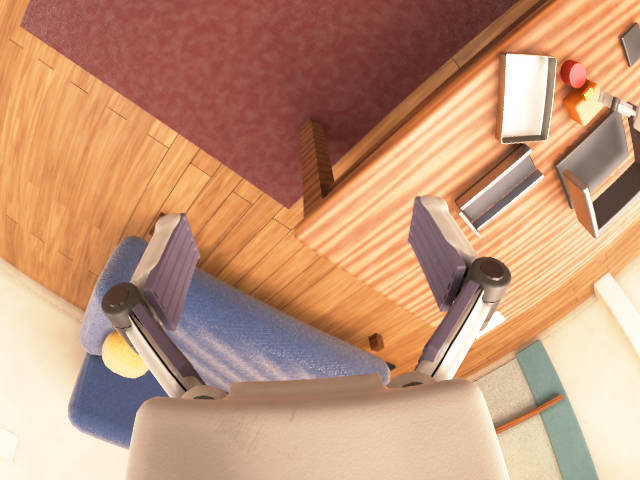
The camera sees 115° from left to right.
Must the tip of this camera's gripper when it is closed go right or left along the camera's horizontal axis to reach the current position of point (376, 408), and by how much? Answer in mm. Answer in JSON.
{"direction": "right", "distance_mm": 18}

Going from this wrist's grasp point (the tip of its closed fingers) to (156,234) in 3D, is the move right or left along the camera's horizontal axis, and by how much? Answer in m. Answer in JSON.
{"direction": "left", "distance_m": 0.057}

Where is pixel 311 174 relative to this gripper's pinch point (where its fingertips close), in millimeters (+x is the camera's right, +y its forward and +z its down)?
(-17, 805, -190)

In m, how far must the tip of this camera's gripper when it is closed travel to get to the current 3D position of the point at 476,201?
0.681

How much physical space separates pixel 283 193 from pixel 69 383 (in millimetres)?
2125

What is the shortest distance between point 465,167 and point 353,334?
1997 millimetres

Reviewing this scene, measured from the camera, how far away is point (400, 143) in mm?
616

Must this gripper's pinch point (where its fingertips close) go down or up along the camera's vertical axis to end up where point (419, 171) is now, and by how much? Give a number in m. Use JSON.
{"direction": "up", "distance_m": 0.142}

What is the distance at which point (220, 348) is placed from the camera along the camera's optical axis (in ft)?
4.939

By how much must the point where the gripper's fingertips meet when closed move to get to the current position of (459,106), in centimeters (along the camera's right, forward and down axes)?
(29.0, 42.7, -26.3)

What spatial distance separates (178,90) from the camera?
1192mm

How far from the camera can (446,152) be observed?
629 millimetres

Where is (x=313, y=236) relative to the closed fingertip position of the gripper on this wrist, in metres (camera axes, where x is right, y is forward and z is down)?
(-0.007, 0.616, -0.002)

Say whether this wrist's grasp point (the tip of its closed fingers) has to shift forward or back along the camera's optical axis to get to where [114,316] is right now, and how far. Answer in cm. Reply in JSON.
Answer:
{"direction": "back", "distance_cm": 5.2}

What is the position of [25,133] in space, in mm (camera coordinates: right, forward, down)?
(-1644, 1166, -594)

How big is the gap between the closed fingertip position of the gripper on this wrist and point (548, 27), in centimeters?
71.9

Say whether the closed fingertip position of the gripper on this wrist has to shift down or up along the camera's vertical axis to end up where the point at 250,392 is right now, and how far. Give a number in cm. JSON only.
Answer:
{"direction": "down", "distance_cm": 3.7}

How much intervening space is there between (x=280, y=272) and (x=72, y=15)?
6.014 ft

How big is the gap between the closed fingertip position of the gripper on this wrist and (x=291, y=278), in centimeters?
186.7

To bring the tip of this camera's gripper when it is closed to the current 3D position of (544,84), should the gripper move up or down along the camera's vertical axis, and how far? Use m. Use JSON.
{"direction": "up", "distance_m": 0.335}
